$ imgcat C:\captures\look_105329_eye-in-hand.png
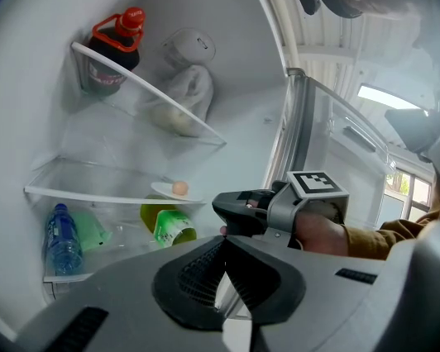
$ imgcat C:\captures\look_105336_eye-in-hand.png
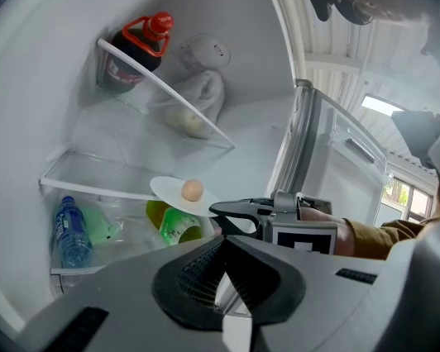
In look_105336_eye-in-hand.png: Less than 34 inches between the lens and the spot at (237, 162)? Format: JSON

{"result": true}

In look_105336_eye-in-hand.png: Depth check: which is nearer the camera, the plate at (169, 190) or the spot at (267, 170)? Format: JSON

{"result": "plate at (169, 190)"}

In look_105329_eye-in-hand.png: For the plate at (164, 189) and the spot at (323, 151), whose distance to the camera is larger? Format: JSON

{"result": "plate at (164, 189)"}

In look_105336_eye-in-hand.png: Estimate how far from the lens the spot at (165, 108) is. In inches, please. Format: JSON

{"result_in": 15.2}

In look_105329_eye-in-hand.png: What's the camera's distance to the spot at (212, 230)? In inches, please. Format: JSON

{"result_in": 14.2}

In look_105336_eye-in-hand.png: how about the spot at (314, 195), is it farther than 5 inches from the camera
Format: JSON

{"result": true}

